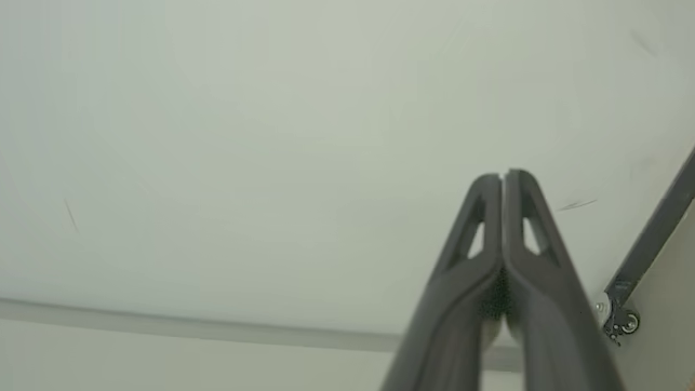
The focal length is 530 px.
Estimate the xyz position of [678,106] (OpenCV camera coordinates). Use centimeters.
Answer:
(39.7, -10.8, 57.6)

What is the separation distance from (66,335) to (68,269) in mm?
97

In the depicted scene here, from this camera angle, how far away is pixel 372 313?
0.885m

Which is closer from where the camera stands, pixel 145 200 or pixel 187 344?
pixel 145 200

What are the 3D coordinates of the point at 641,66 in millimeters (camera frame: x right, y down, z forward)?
(331, -147, 548)

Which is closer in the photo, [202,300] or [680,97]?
[680,97]

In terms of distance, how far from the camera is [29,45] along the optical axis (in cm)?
62.3

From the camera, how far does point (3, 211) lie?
2.582 ft

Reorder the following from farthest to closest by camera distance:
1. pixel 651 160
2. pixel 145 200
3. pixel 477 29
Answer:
pixel 145 200 → pixel 651 160 → pixel 477 29

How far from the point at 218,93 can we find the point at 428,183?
0.270 m

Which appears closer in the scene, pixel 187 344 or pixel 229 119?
pixel 229 119

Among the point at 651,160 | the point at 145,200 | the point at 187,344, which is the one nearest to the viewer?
the point at 651,160

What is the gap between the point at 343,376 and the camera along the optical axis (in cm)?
85.7

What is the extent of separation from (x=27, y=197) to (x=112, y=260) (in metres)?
0.136

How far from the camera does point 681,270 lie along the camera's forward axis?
0.677m

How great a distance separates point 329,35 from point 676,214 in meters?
0.533

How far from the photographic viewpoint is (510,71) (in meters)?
0.576

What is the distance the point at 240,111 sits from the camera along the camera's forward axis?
0.652 m

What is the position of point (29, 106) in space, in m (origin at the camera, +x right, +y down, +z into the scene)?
(-0.345, -0.100, 0.673)

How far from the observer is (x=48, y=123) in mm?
688

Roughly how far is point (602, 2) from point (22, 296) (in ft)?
2.939

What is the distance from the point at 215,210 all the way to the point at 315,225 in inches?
5.05

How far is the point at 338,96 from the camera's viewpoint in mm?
625
